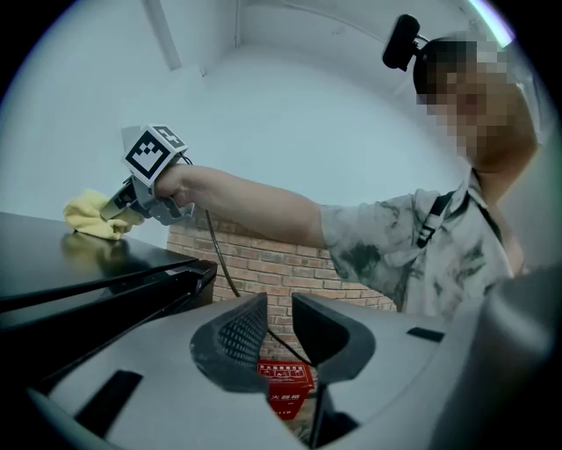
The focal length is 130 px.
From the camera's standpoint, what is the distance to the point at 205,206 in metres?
0.220

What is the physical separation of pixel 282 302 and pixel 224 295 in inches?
12.24

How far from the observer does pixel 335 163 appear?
59.1 centimetres

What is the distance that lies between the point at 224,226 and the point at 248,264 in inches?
9.33

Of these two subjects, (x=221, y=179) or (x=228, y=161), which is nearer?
(x=221, y=179)

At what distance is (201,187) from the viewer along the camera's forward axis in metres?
0.198

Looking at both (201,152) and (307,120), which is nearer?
(201,152)

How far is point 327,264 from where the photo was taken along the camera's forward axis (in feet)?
2.344

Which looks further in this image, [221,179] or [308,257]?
[308,257]

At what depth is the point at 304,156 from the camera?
569mm

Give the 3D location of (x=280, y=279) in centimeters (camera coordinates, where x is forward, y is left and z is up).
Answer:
(67.2, 0.2, -28.1)

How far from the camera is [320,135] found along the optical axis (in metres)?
0.591

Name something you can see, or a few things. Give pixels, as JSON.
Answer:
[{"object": "cloth", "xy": [93, 216]}, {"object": "red box", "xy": [285, 387]}]

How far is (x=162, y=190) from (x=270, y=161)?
46.5 cm

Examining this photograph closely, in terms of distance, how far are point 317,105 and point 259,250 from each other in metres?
0.907

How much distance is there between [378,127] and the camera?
2.223 ft

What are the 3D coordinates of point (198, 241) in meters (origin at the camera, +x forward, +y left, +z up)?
(0.630, 0.430, -0.081)

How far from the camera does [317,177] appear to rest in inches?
22.50
